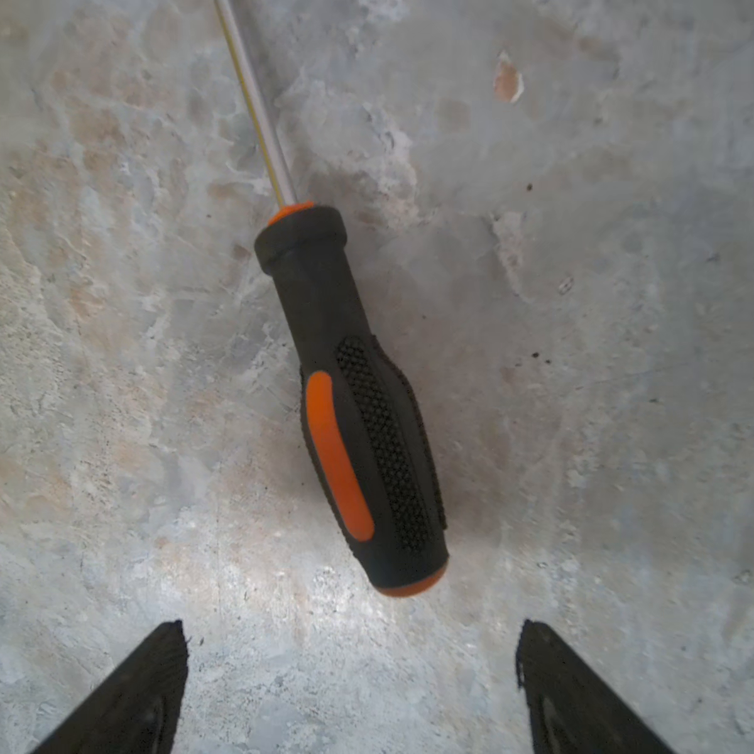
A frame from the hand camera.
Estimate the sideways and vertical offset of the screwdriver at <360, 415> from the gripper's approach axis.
It's 0.3 cm right and 3.7 cm up.
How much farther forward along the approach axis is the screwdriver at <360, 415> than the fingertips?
Something like 2.8 cm.
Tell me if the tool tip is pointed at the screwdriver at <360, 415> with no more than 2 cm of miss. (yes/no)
No
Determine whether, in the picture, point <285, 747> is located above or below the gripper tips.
In the picture, point <285, 747> is below the gripper tips.
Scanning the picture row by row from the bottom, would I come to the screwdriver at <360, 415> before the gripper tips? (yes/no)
No.
